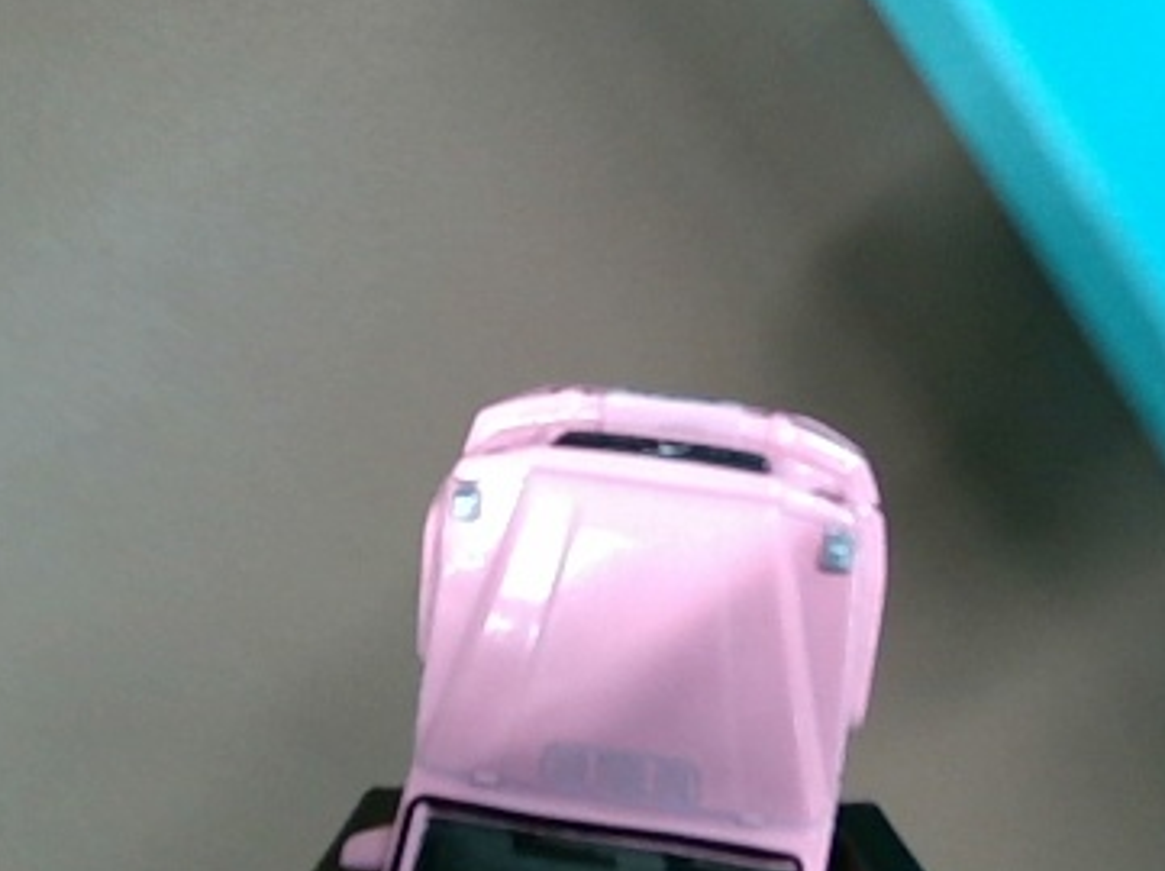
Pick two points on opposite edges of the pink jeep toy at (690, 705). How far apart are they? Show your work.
True size ≈ 4.7 cm
Endpoints: (423, 669), (854, 728)
Size in the image = √((854 − 423)² + (728 − 669)²) = 435 px
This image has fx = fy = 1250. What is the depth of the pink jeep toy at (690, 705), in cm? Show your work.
Distance = focal length × true size ÷ size in the image = 1250 × 4.7 ÷ 435 = 13.5 cm
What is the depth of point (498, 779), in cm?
13.2
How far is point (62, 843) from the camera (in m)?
0.324
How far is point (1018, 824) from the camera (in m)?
0.342
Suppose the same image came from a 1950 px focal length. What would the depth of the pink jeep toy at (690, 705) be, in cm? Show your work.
Distance = focal length × true size ÷ size in the image = 1950 × 4.7 ÷ 435 = 21.1 cm
